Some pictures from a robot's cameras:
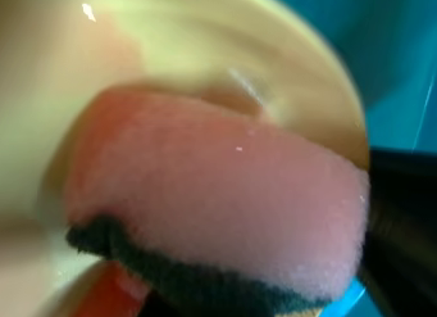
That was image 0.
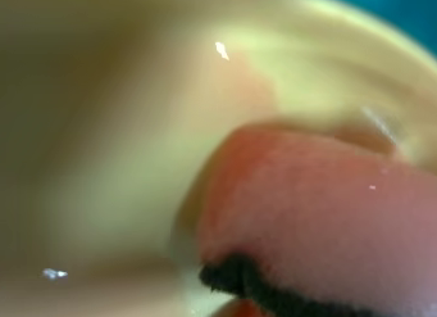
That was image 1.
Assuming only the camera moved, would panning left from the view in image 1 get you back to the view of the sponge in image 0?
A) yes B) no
B)
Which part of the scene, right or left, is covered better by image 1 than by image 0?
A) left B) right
A)
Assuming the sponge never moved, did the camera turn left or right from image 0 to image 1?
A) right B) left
B)
